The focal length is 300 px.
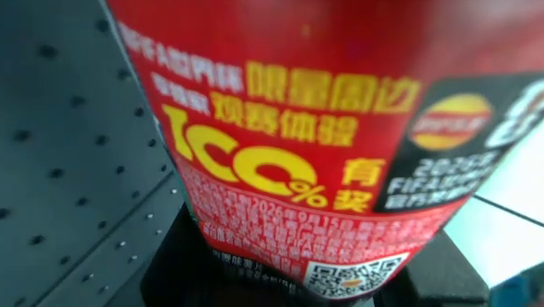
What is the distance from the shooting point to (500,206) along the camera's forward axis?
260 mm

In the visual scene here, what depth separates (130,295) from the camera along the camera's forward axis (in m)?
0.196

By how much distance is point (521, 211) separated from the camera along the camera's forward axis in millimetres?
256

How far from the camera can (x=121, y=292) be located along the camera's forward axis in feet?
0.641

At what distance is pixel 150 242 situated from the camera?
0.210 m

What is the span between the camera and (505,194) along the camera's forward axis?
26.8 centimetres

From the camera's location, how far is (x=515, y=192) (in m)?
0.269

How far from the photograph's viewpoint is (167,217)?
216 mm
